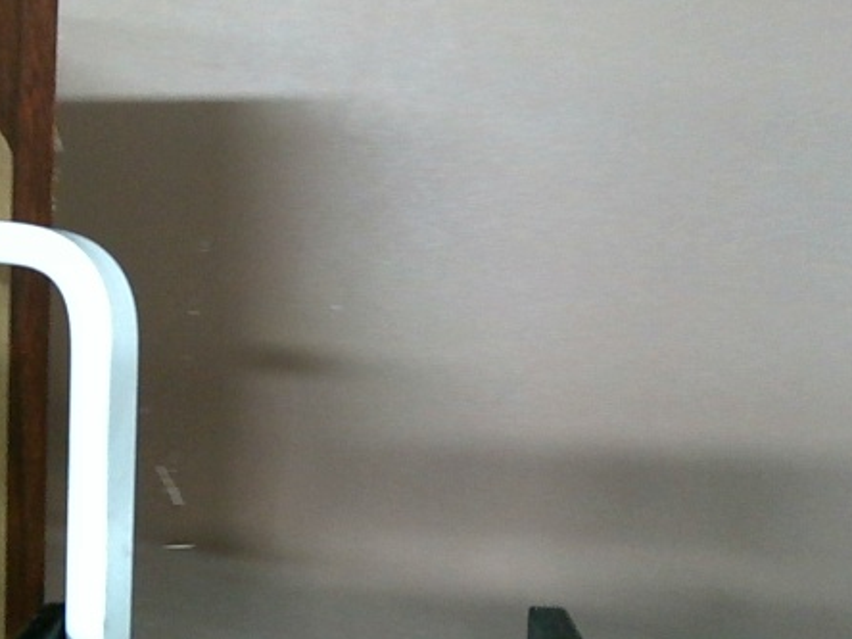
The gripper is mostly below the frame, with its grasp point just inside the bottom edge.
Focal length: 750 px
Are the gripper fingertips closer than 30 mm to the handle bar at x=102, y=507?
No
